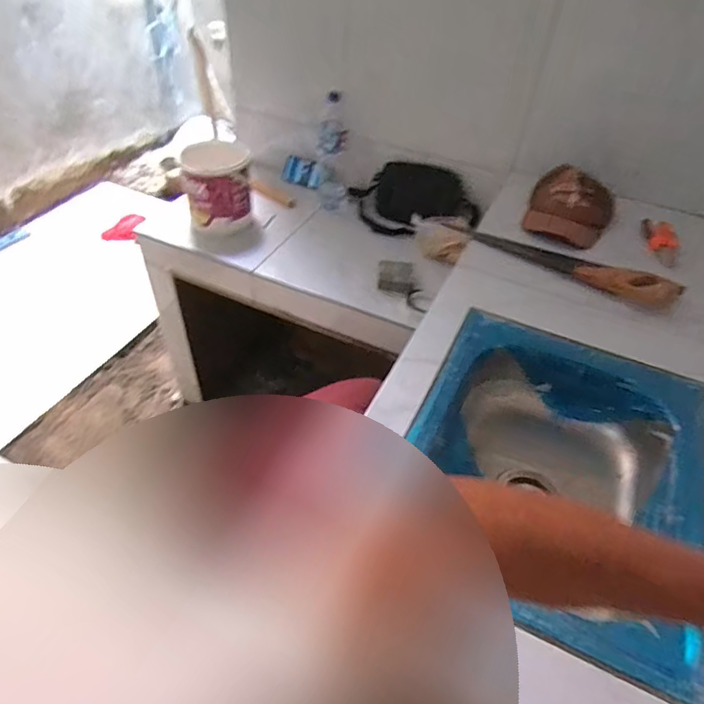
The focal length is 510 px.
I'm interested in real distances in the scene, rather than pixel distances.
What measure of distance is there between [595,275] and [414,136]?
0.744 m

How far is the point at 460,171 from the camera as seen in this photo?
148.9 centimetres

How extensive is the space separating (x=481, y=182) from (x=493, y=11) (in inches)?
16.09

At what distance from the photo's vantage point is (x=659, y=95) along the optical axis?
1.218 m

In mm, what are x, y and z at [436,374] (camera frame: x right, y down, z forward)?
(132, 36, 806)

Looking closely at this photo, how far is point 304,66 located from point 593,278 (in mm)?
1138

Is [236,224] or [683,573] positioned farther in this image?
[236,224]

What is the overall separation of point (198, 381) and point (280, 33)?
1136mm

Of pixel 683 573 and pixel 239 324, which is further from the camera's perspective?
pixel 239 324

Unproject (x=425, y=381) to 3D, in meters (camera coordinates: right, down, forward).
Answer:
(0.114, 0.045, 0.794)

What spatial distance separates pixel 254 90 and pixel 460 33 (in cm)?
65.3

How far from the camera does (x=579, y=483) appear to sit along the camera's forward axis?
0.836 metres

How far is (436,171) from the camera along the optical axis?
4.990 ft

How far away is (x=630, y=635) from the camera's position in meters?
0.552

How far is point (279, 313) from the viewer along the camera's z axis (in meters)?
1.406

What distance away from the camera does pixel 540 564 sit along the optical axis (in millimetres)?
323

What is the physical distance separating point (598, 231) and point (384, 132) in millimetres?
710

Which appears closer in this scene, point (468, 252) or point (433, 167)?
point (468, 252)

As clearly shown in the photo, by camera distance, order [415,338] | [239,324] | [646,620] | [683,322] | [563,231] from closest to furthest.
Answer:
[646,620] → [415,338] → [683,322] → [563,231] → [239,324]

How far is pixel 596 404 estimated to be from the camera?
888 mm

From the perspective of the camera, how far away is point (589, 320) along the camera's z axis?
955 millimetres

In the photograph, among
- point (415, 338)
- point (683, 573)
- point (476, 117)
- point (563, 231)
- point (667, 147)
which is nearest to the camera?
point (683, 573)

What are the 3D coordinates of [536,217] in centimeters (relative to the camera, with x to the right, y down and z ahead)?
(41.7, -30.4, 115.6)
